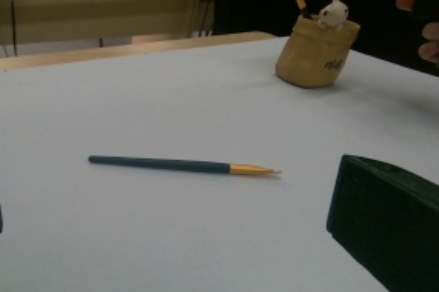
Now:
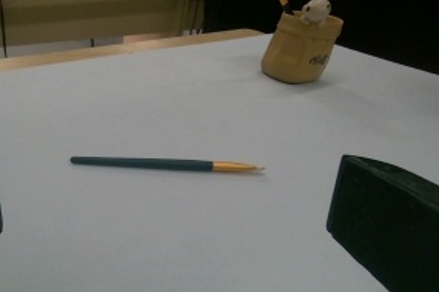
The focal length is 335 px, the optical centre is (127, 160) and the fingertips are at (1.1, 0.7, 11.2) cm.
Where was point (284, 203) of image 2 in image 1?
[300, 207]
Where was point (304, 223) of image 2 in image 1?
[313, 226]
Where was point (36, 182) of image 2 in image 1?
[46, 180]
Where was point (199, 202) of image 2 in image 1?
[215, 203]
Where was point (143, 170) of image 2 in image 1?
[158, 171]
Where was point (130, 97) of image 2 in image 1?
[144, 98]
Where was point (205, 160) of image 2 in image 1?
[221, 162]
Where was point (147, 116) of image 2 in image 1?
[161, 117]
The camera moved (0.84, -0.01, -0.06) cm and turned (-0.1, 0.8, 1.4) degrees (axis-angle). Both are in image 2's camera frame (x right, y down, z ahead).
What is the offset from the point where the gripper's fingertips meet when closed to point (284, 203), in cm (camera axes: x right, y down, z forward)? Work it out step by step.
Match in image 1: (300, 207)
Lens distortion: small, but the shift is too small to rely on once the turn is undone
Depth ≈ 23.8 cm
Right of the camera = (x - centre x) × depth / focal length = (284 - 127) × 23.8 / 335 = 11.2 cm
Down from the camera = (y - centre y) × depth / focal length = (203 - 160) × 23.8 / 335 = 3.1 cm
From the fingertips = (right, down, depth) - fingertips = (11.2, 3.1, 23.8) - (1.1, 0.7, 11.2) = (10.1, 2.4, 12.6) cm
Between the fingers? no
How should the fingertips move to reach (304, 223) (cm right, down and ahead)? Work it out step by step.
Match in image 1: (313, 226)
Lens distortion: too large to triangulate
Depth ≈ 22.2 cm
Right of the camera = (x - centre x) × depth / focal length = (304 - 127) × 22.2 / 335 = 11.7 cm
Down from the camera = (y - centre y) × depth / focal length = (223 - 160) × 22.2 / 335 = 4.2 cm
From the fingertips = (right, down, depth) - fingertips = (11.7, 4.2, 22.2) - (1.1, 0.7, 11.2) = (10.6, 3.5, 11.0) cm
Between the fingers? no
